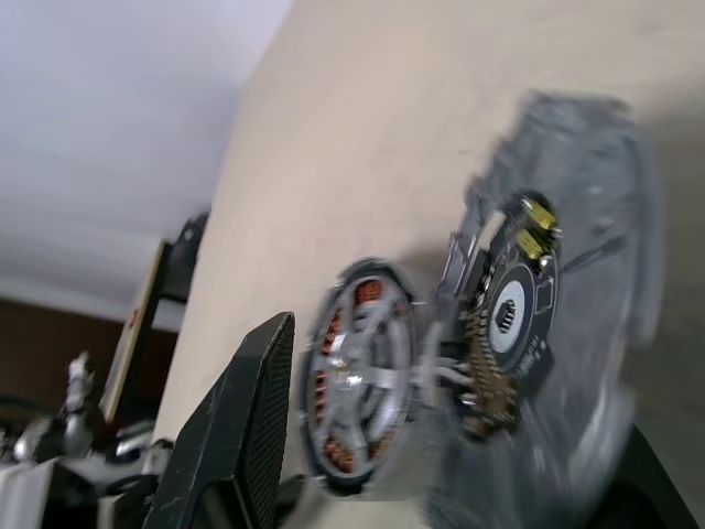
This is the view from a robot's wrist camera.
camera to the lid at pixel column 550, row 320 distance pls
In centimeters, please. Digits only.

8.5

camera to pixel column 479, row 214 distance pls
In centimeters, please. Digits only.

13.1

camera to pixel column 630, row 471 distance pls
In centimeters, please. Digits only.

6.3

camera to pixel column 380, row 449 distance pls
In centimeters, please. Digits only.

13.9

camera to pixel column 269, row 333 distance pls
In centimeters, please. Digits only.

9.3

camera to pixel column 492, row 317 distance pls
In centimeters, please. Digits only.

11.0

